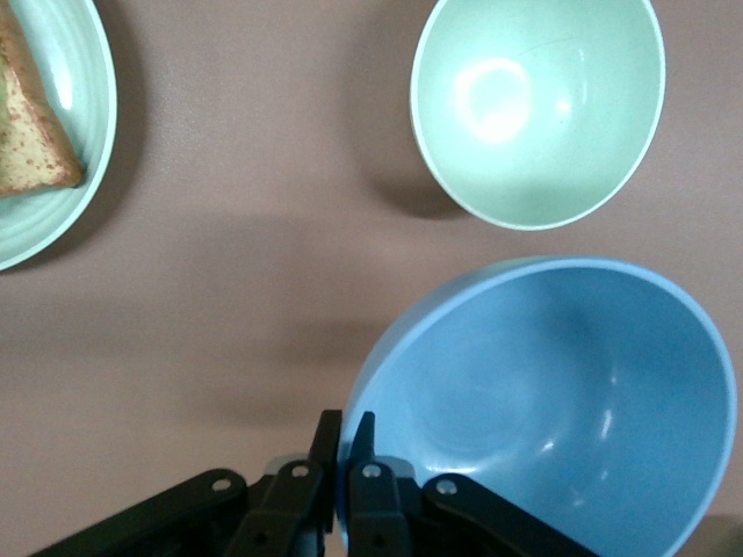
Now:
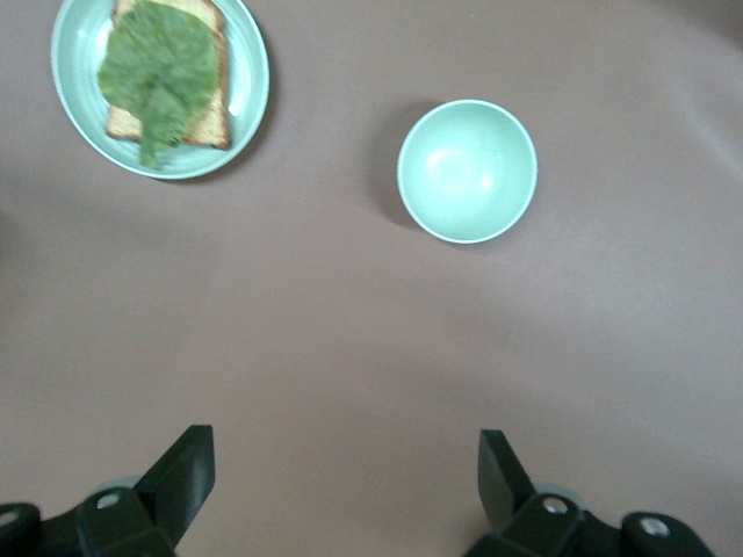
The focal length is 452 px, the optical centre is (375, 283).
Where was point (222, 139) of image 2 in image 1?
[60, 170]
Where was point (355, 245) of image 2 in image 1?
[365, 274]
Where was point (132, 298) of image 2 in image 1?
[24, 479]
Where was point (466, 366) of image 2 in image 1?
hidden
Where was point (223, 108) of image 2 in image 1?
[34, 106]
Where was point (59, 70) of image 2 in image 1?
out of view
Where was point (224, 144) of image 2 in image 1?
[69, 177]
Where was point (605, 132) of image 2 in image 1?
out of view
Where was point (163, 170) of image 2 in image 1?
out of view
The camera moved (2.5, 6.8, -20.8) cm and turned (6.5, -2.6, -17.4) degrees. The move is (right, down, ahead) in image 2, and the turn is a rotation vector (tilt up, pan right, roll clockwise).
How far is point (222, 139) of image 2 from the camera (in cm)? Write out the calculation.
Match in image 1: (60, 170)
Lens distortion: small
Without the rotation = (60, 170) rotated by (-6.5, 2.6, 17.4) degrees = (136, 145)
Disparity in x = 136 - 222 = -86 px
Pixels from centre = 136 - 375 = -239 px
Depth = (focal length * move right - pixels from centre * move ahead) / disparity = (452 * 2.5 - (-239) * (-20.8)) / (-86) = (1130 - 4971.2) / (-86) = -3841.2 / (-86) = 44.7 cm
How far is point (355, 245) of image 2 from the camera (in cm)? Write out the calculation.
Match in image 1: (365, 274)
Lens distortion: small
Without the rotation = (365, 274) rotated by (-6.5, 2.6, 17.4) degrees = (381, 325)
Disparity in y = 325 - 245 = 80 px
Pixels from centre = 325 - 283 = 42 px
Depth = (focal length * move down - pixels from centre * move ahead) / disparity = (452 * 6.8 - 42 * (-20.8)) / 80 = (3073.6 - (-873.6)) / 80 = 3947.2 / 80 = 49.3 cm
